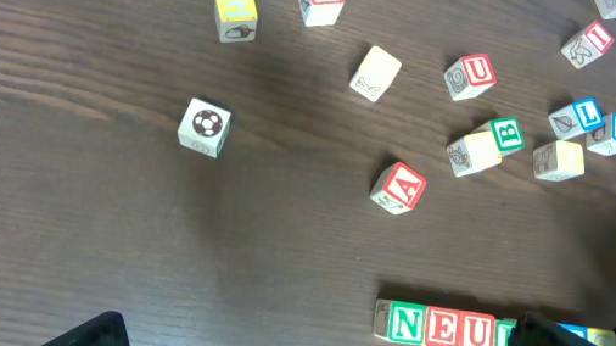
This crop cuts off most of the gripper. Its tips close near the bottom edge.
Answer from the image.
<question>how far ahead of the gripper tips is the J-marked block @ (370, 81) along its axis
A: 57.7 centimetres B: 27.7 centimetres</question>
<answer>B</answer>
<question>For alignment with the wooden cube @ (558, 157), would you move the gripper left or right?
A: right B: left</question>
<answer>A</answer>
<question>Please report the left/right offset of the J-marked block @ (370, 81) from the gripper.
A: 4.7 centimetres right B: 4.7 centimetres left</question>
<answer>A</answer>
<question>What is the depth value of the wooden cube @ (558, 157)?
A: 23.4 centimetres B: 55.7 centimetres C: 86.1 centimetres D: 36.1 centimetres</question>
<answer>D</answer>
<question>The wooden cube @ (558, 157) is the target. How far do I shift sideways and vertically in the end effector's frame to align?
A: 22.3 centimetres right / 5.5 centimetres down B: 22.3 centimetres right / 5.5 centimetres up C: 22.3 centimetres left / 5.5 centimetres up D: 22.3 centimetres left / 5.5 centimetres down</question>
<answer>A</answer>
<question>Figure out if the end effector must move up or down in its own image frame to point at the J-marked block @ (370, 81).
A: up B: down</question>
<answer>A</answer>
